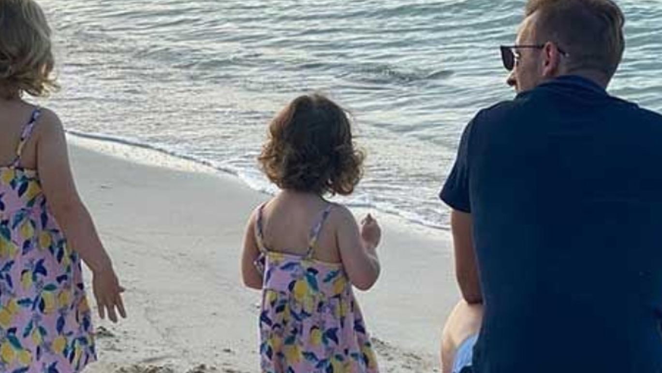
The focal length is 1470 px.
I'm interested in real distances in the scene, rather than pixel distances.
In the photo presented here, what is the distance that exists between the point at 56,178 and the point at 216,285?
2397 mm

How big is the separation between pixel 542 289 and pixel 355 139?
1327 mm

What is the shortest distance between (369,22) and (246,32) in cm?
148

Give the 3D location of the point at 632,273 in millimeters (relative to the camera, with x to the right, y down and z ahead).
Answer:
(573, 165, 2812)

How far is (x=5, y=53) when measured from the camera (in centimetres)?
346

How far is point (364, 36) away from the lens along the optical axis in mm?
13915

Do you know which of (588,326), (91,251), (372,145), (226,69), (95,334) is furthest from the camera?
(226,69)

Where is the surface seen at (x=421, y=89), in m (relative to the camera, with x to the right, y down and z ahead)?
(0.67, -0.72, 10.99)

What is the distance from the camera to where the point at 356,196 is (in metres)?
7.45

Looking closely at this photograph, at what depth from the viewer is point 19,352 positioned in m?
3.53

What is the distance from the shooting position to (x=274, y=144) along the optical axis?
3.67 metres

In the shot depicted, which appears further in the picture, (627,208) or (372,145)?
(372,145)

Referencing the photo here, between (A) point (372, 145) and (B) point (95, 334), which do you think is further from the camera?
(A) point (372, 145)

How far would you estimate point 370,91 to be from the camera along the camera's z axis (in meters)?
11.1

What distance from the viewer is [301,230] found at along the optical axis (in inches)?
143

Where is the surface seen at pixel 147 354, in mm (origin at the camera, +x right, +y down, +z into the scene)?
(-601, 551, 4828)

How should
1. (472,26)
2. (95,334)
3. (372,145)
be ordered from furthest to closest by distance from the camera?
(472,26) → (372,145) → (95,334)

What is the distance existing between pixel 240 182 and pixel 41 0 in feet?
31.3

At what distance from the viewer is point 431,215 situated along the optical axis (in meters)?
7.12

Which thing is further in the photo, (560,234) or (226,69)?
(226,69)

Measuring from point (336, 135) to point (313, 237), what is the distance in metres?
0.26

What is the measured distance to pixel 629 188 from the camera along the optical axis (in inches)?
111

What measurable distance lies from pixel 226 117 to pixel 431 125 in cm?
135
